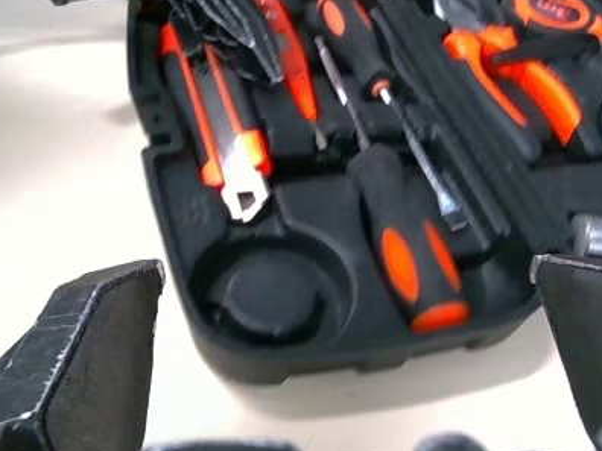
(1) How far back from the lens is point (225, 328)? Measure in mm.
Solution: Approx. 214mm.
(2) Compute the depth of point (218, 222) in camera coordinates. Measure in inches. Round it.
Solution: Approx. 9in.
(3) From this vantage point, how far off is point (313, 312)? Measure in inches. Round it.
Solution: Approx. 9in.
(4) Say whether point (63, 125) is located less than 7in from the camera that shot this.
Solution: No.
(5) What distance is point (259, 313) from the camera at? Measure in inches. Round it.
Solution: Approx. 9in.
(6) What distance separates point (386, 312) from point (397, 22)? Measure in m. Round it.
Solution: Approx. 0.19m.
